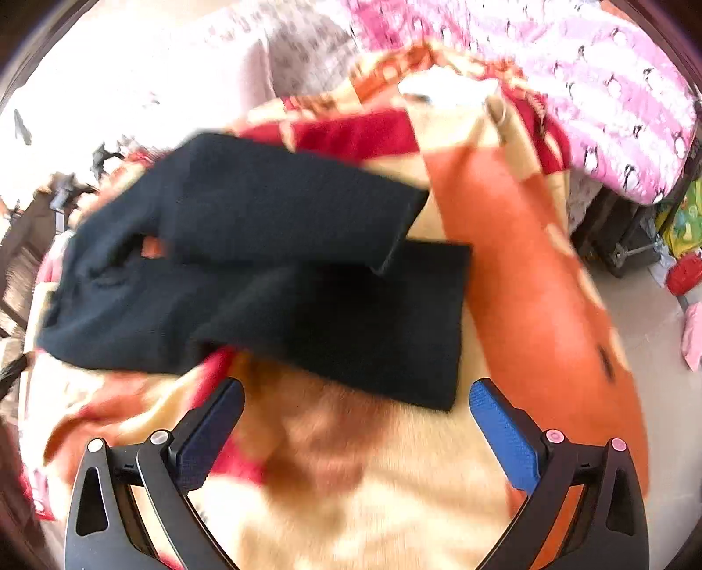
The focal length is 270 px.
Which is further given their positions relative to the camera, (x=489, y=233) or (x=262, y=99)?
(x=262, y=99)

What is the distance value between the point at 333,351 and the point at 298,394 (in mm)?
34

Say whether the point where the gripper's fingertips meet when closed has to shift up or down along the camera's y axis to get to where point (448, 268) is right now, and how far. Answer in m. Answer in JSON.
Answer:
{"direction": "up", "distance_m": 0.058}

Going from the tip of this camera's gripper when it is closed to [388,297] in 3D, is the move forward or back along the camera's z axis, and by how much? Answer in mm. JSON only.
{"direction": "forward", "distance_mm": 29}

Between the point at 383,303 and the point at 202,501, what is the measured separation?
0.170 m

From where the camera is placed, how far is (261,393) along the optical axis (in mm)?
146

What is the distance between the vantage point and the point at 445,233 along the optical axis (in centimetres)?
18.3

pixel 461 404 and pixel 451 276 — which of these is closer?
pixel 461 404

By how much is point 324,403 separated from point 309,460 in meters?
0.033

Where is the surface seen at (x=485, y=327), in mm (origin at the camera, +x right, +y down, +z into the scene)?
(76, 16, 147)

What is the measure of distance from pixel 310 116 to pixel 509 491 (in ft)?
1.981

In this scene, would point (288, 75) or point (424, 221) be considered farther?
point (288, 75)

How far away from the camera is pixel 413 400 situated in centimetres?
12.8

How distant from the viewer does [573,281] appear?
5.30 inches

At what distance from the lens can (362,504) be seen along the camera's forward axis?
0.347ft

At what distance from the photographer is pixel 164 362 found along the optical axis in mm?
158

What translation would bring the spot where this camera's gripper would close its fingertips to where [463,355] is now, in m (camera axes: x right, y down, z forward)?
(0.059, -0.006, 0.012)

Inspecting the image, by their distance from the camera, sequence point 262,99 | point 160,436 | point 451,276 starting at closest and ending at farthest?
point 160,436
point 451,276
point 262,99

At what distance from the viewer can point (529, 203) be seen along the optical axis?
0.166 metres

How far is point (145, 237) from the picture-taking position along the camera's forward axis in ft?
0.720

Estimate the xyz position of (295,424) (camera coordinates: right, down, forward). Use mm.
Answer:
(-33, 67, 134)

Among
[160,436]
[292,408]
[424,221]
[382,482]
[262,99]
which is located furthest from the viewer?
[262,99]

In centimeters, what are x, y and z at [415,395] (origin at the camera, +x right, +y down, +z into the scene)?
(3.0, 4.8, 12.9)

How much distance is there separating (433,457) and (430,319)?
0.247 ft

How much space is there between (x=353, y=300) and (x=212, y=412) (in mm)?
99

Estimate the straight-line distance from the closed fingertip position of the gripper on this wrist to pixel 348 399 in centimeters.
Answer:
2.0

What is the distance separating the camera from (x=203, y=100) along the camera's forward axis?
1.624ft
